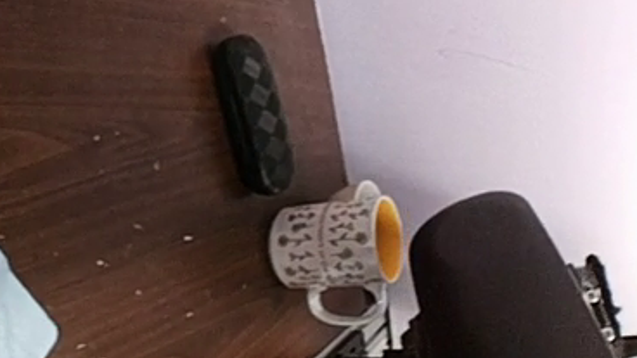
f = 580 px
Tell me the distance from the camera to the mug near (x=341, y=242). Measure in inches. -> 21.7 in
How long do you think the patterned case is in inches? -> 6.2 in
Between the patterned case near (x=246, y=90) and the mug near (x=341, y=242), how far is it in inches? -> 6.7 in
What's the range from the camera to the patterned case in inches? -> 21.2 in
